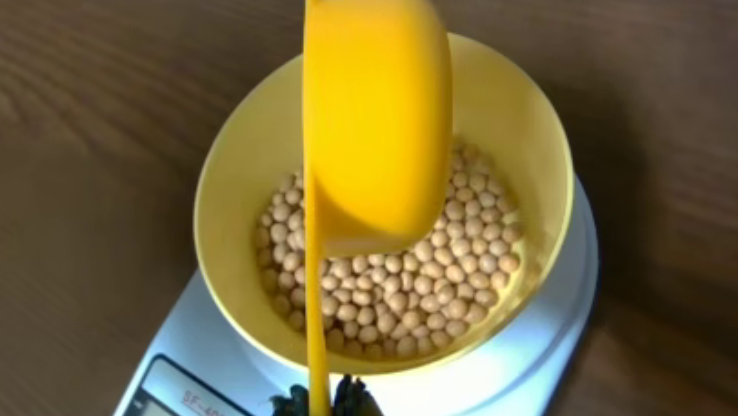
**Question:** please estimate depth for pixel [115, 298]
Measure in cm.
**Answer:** 29.0

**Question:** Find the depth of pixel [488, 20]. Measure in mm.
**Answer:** 306

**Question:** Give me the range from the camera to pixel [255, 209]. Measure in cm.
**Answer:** 22.2

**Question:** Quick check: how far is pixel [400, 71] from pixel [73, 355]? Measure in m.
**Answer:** 0.248

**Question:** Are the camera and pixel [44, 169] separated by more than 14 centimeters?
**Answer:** yes

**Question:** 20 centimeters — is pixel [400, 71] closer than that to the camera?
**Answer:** yes

